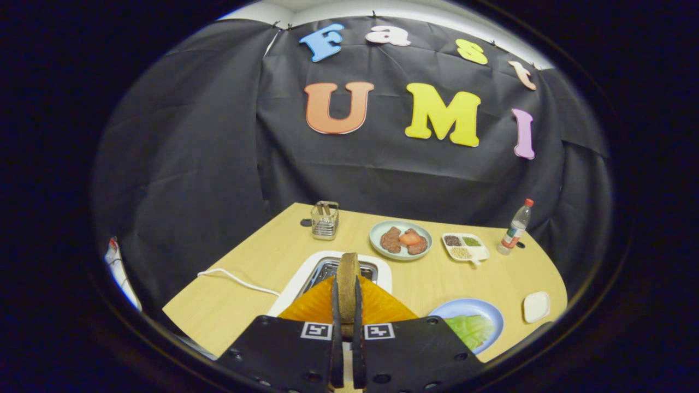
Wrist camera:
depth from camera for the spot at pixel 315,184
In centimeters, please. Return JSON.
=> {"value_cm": 79.3}
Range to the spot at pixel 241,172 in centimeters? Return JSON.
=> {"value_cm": 68.2}
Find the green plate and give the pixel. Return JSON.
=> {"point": [377, 236]}
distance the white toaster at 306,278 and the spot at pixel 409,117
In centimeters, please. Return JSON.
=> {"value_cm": 75.0}
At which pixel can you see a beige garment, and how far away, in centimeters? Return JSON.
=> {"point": null, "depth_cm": null}
